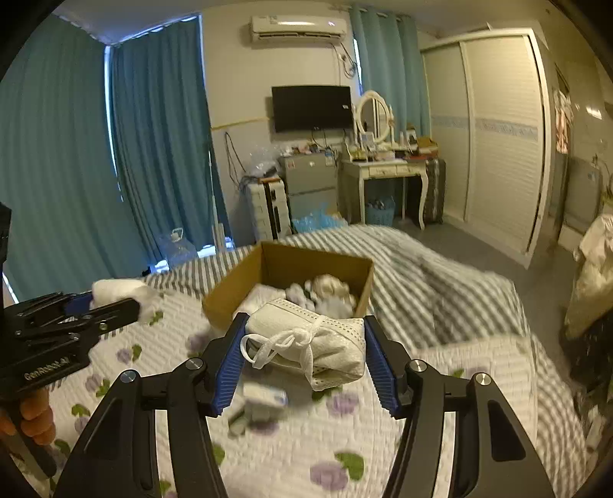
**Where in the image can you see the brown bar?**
I can't answer that: there isn't a brown bar in the photo.

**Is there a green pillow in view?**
nope

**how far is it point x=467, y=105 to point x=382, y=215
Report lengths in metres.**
1.46 metres

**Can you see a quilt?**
yep

